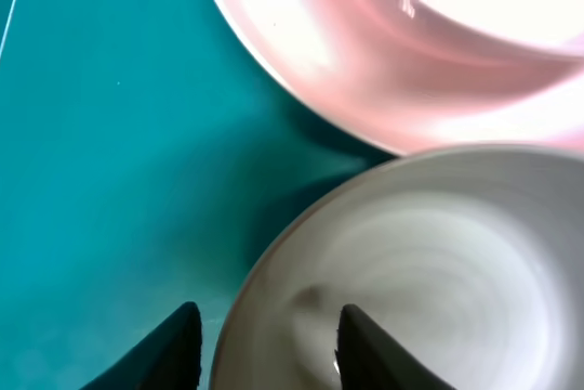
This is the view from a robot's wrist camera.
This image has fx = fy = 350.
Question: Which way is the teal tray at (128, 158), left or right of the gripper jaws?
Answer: Left

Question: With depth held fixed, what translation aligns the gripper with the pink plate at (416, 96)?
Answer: 0.046 metres to the right, 0.053 metres up

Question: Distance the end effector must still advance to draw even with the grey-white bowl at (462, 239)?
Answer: 0.024 metres

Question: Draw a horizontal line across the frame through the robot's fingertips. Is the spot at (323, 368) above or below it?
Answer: Below

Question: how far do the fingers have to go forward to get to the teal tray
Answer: 0.048 metres

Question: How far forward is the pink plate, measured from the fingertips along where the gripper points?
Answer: 0.039 metres

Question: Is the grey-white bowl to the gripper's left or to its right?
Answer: Right

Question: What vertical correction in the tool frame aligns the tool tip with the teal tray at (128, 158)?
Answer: 0.030 metres up

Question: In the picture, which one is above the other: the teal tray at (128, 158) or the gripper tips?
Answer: The teal tray at (128, 158)

